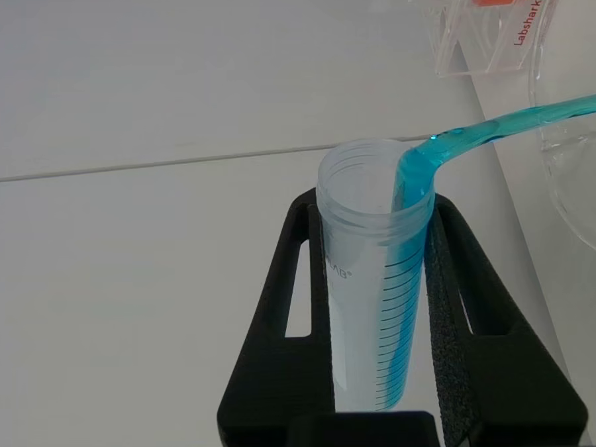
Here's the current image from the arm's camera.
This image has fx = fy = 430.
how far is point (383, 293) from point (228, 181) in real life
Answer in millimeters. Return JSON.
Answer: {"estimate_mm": 324}
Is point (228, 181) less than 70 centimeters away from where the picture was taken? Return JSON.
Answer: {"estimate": true}
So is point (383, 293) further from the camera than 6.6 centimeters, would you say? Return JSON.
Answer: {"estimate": true}
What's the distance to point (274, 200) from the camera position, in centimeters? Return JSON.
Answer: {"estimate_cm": 41.3}
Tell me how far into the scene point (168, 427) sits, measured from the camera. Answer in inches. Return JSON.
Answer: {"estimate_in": 13.4}
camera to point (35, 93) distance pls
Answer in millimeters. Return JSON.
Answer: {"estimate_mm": 491}
